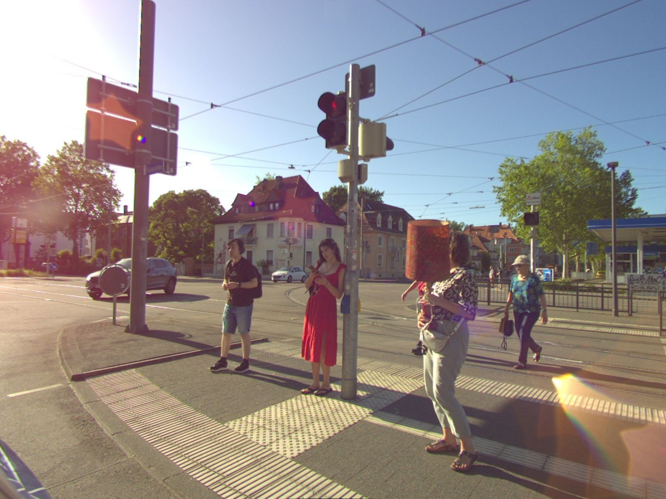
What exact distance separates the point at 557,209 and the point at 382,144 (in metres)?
45.2

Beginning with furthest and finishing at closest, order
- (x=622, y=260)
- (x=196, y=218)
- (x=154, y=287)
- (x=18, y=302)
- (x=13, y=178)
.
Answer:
(x=13, y=178)
(x=196, y=218)
(x=622, y=260)
(x=154, y=287)
(x=18, y=302)

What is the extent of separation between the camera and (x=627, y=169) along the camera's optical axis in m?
45.2

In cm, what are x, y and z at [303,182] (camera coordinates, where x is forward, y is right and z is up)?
(5627, -406, 886)

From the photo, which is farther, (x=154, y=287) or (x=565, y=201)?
(x=565, y=201)

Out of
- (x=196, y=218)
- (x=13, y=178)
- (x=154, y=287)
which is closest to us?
(x=154, y=287)

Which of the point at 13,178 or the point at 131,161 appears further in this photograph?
the point at 13,178

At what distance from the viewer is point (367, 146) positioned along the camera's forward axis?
457cm

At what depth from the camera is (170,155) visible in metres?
8.84

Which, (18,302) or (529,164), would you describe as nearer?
(18,302)

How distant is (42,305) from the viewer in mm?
13139

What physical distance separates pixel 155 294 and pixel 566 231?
152 feet

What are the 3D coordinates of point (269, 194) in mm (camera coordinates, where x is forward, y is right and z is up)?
(53157, -8160, 6837)

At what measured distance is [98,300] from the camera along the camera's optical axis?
15.3m

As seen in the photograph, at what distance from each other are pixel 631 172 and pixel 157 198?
62.4 metres

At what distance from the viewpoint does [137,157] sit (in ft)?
26.2

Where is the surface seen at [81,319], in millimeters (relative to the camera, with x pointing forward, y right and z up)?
(10124, -6131, -1676)

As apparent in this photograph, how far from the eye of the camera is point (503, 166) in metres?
54.6

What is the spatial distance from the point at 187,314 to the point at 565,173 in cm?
4533

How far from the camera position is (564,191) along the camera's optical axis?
42.6 meters

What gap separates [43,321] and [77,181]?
50.6 metres

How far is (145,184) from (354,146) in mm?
5210

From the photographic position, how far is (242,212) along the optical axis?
5664cm
